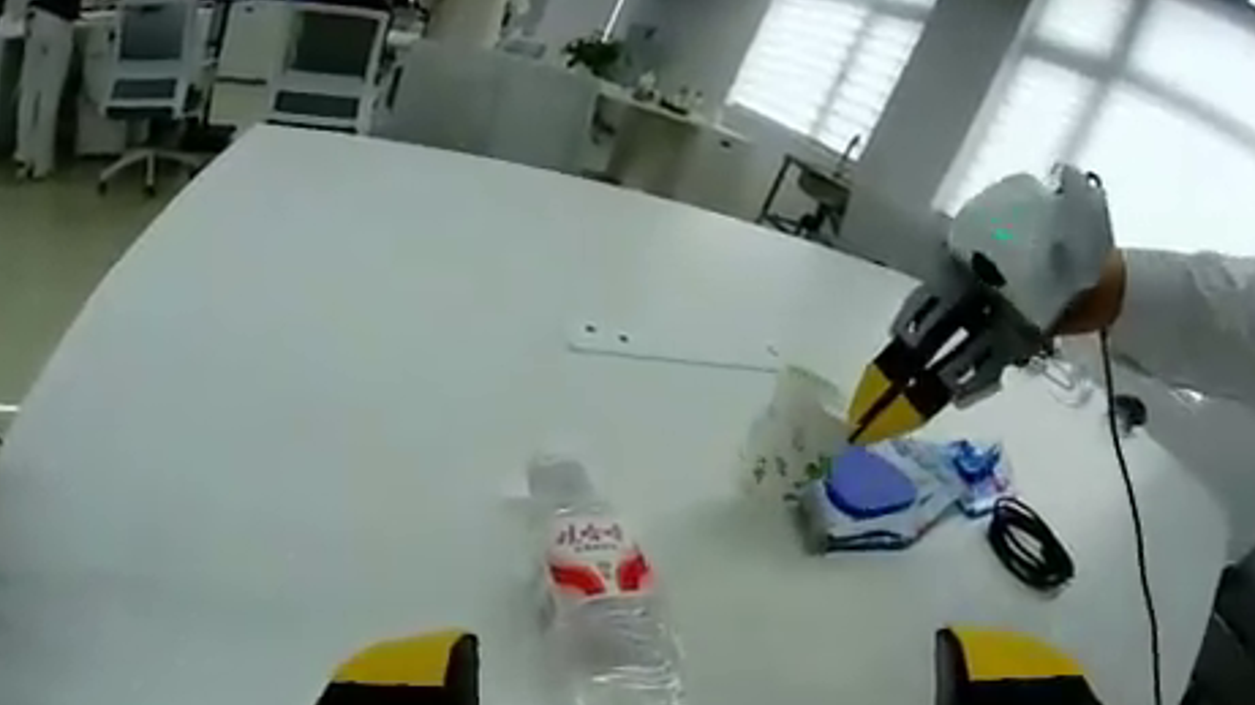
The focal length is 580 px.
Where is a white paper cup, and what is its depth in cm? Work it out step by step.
Position in the image: (796, 434)
Opposite edges: (765, 497), (826, 381)
Size in pixels = sqrt((826 - 765)**2 + (497 - 381)**2) = 131 px
True size ~ 8.4 cm
Depth = focal length * true size / size in pixels = 580 * 8.4 / 131 = 37.2 cm
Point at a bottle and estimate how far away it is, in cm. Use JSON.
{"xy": [611, 638], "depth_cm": 22.6}
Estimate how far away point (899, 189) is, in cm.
302.3
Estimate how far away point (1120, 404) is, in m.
1.40
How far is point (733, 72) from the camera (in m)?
4.41
